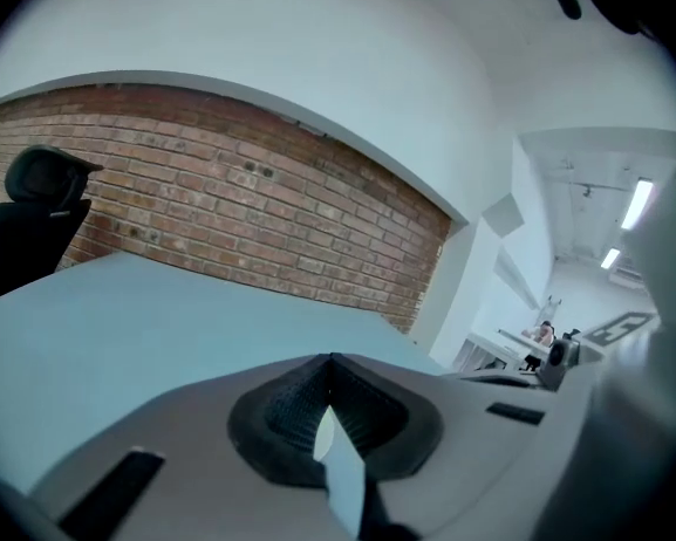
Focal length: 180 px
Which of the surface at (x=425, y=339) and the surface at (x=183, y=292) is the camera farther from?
the surface at (x=425, y=339)
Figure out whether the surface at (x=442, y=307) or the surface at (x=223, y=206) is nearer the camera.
the surface at (x=223, y=206)
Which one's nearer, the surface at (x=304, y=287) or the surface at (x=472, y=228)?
the surface at (x=304, y=287)
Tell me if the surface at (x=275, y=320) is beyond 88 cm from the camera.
no
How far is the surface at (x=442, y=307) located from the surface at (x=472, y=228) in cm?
48.6 cm
